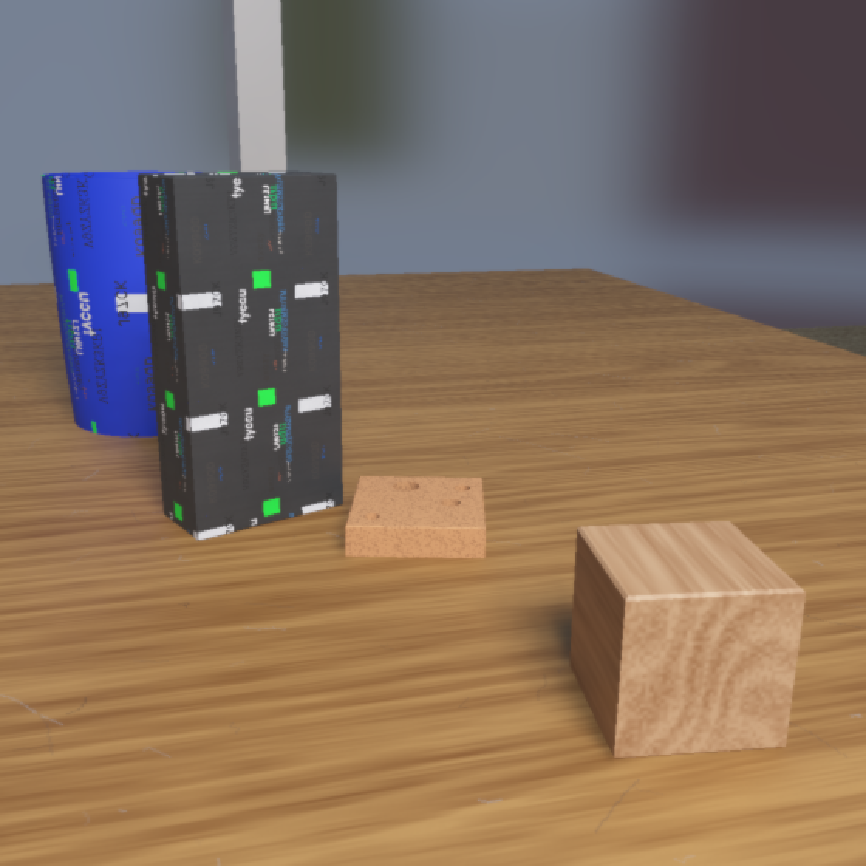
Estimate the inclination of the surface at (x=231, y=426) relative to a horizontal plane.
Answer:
90 degrees
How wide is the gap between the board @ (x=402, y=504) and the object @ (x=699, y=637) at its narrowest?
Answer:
0.10 meters
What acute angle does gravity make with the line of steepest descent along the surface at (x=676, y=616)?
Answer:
0 degrees
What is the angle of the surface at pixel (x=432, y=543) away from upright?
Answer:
0 degrees
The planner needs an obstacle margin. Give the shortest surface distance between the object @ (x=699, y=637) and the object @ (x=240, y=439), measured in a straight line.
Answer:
0.18 meters
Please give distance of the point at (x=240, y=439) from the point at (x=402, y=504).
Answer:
0.08 meters
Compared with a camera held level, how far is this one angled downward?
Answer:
17 degrees
